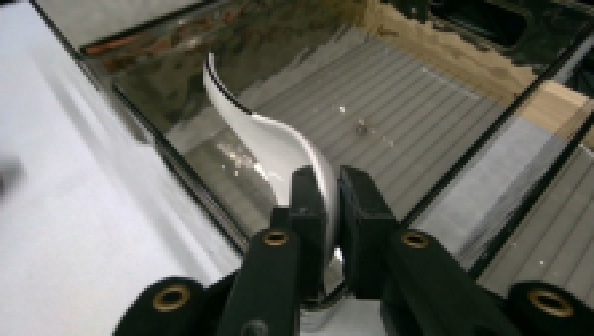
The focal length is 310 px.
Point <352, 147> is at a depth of 0.226 metres.
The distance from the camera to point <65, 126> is 0.245 metres.
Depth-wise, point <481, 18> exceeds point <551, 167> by 0.118 metres.
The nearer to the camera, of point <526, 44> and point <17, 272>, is point <17, 272>.
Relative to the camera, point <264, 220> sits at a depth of 0.193 metres.
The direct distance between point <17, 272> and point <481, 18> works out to 0.369 metres.
